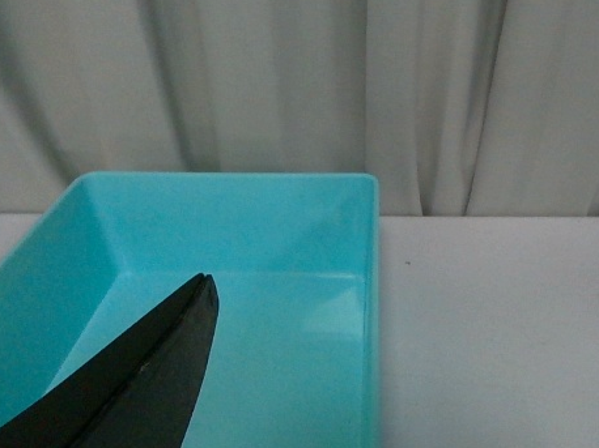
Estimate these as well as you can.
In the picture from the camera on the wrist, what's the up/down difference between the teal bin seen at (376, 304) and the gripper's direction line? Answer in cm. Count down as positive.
15.1
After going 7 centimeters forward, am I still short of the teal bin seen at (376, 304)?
Yes.
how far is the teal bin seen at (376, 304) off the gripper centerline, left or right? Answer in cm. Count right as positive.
-0.6
